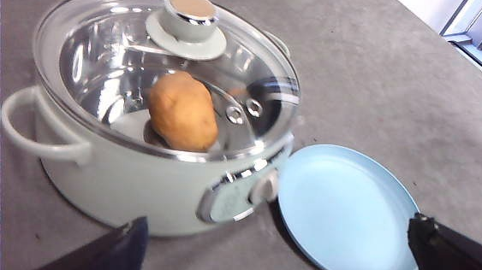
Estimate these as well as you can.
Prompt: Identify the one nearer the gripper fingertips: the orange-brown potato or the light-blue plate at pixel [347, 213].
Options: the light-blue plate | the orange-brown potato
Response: the orange-brown potato

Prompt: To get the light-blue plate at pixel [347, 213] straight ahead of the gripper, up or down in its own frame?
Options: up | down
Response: down

